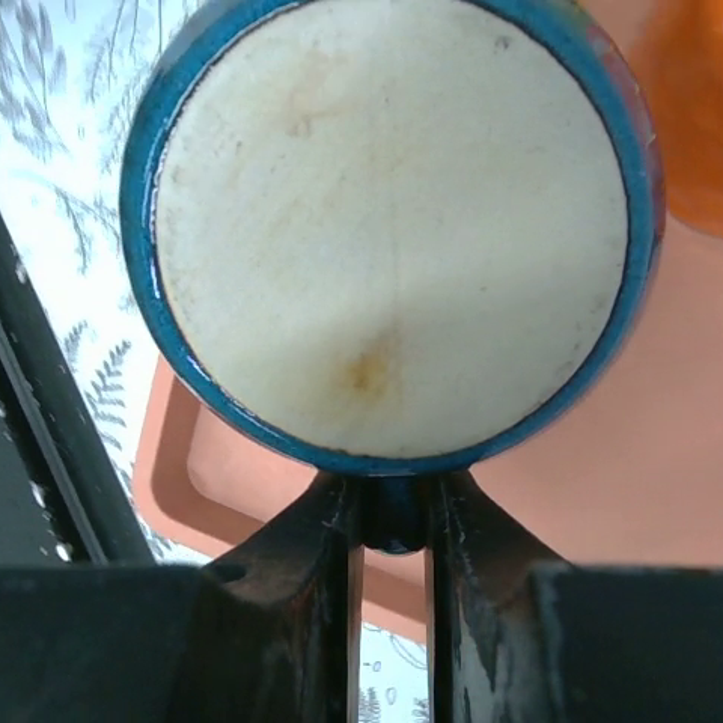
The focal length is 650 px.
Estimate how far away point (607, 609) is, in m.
0.03
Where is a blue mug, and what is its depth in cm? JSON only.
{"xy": [395, 181], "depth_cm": 8.3}
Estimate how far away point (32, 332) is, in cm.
26.5
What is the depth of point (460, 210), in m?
0.08
